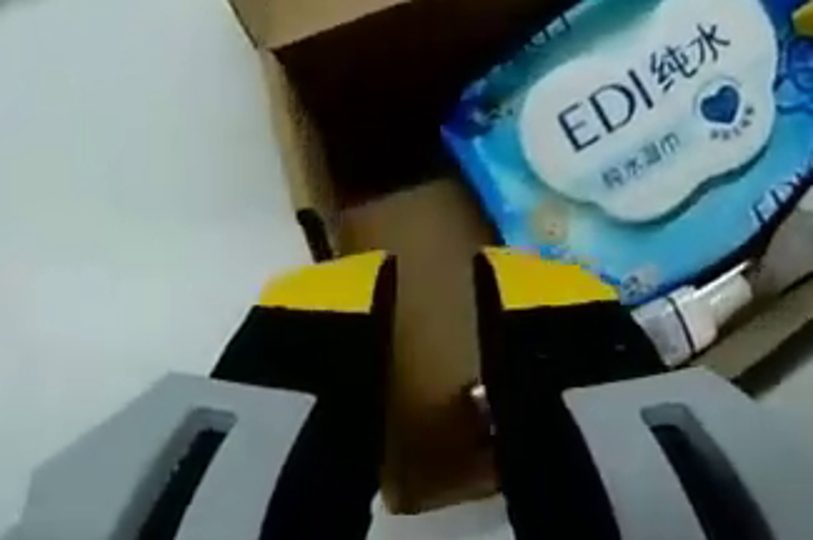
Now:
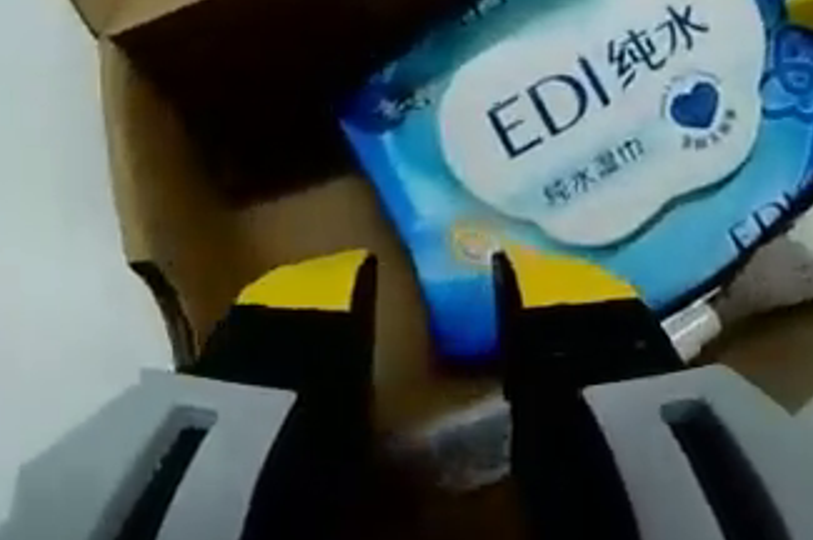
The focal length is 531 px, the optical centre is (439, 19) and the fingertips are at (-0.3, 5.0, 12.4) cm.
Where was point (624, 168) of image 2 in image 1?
[664, 158]
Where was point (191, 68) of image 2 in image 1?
[324, 86]
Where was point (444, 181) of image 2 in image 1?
[523, 173]
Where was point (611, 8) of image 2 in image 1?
[653, 29]
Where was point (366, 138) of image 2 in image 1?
[461, 142]
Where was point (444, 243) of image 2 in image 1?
[526, 222]
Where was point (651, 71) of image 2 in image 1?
[685, 78]
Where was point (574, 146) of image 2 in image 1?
[625, 141]
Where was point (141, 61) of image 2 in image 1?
[290, 74]
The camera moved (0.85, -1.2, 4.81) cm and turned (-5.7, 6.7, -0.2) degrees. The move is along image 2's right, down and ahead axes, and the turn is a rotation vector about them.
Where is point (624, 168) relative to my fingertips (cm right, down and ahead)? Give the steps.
In image 1: (664, 158)
Lens distortion: large, but it has little effect on this depth
With the camera's turn undone = (664, 158) rotated by (5.7, -6.7, 0.2) degrees = (590, 99)
Disparity in y = 99 - 168 = -69 px
Pixels from centre = 99 - 19 = 80 px
Depth = (focal length * move down - pixels from centre * move ahead) / disparity = (531 * (-1.2) - 80 * 4.81) / (-69) = (-637.2 - 384.8) / (-69) = -1022 / (-69) = 14.8 cm
Right of the camera: about 5.6 cm
Down from the camera: about 4.5 cm
Offset = (right, down, depth) - fingertips = (5.6, 4.5, 14.8) - (-0.3, 5.0, 12.4) = (5.9, -0.5, 2.4) cm
Between the fingers? no
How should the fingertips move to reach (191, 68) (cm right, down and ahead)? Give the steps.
In image 1: (324, 86)
Lens distortion: too large to triangulate
Depth: about 14.1 cm
Right of the camera: about -7.2 cm
Down from the camera: about 1.4 cm
Offset = (right, down, depth) - fingertips = (-7.2, 1.4, 14.1) - (-0.3, 5.0, 12.4) = (-6.9, -3.6, 1.7) cm
Between the fingers? no
